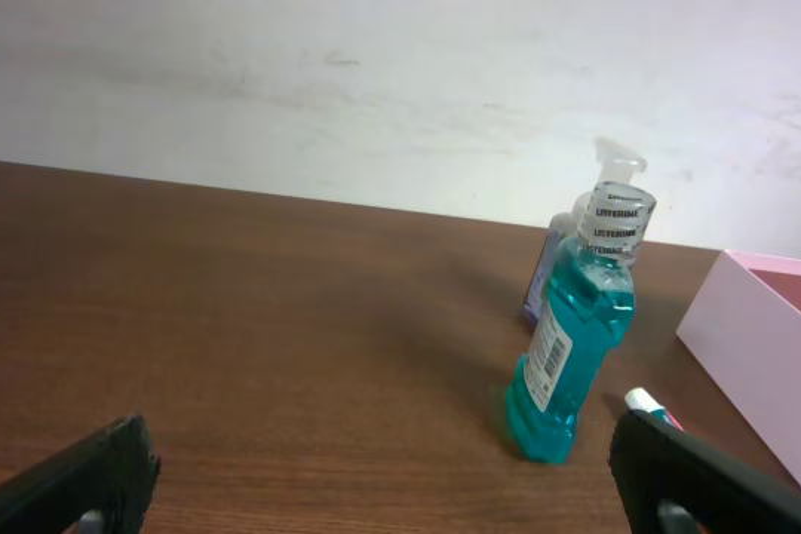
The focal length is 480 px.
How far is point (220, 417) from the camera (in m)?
0.30
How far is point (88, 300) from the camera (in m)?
0.38
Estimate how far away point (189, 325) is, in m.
0.37
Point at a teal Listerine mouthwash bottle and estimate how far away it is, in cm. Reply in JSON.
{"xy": [589, 287], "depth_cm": 25.9}
